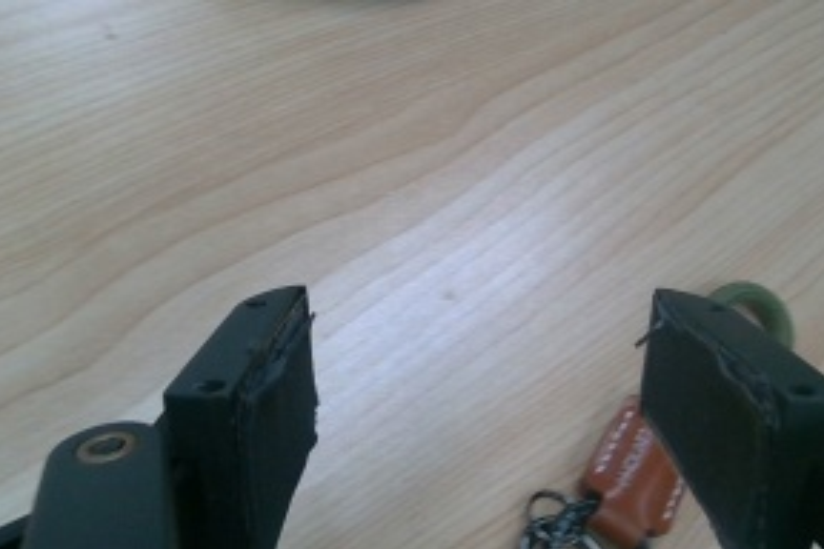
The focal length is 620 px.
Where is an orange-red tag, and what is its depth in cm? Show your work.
Location: (630, 478)
Endpoints: (602, 439), (652, 535)
Apparent size = sqrt((652 - 602)^2 + (535 - 439)^2) = 108 px
True size: about 2.8 cm
Distance from the camera = focal length * true size / apparent size = 620 * 2.8 / 108 = 16.1 cm
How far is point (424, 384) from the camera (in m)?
0.174
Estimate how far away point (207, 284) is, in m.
0.172
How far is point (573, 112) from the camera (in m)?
0.229
